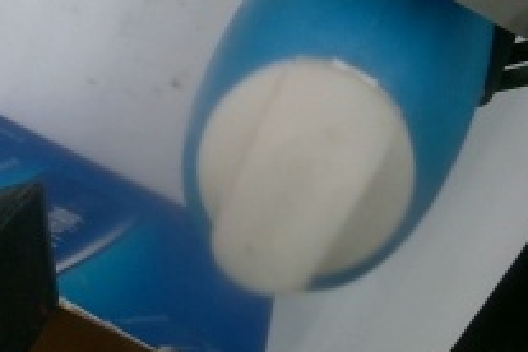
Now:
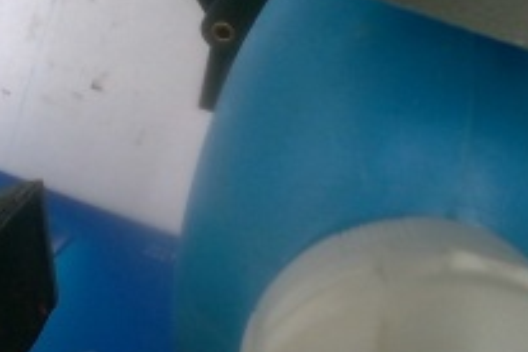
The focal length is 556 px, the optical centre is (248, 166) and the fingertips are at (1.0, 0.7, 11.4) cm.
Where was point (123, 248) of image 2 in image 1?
[186, 232]
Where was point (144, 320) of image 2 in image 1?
[207, 297]
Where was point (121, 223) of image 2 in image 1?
[181, 212]
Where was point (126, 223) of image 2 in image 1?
[186, 212]
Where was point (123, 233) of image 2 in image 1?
[184, 222]
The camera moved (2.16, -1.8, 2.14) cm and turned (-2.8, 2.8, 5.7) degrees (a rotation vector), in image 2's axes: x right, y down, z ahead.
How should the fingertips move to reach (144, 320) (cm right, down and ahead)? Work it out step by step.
Match in image 1: (207, 297)
Lens distortion: small
Without the rotation = (207, 297) rotated by (2.8, -2.8, -5.7) degrees = (192, 274)
Parallax in x = 192 - 144 = 48 px
Pixels from centre = 192 - 248 = -56 px
Depth = (focal length * move right - pixels from centre * move ahead) / parallax = (556 * 2.16 - (-56) * 2.14) / 48 = (1200.96 - (-119.84)) / 48 = 1320.8 / 48 = 27.5 cm
Right of the camera = (x - centre x) * depth / focal length = (144 - 248) * 27.5 / 556 = -5.1 cm
Down from the camera = (y - centre y) * depth / focal length = (320 - 166) * 27.5 / 556 = 7.6 cm
Offset = (right, down, depth) - fingertips = (-5.1, 7.6, 27.5) - (1.0, 0.7, 11.4) = (-6.1, 6.9, 16.1) cm
Would the fingertips close on that exact spot? no
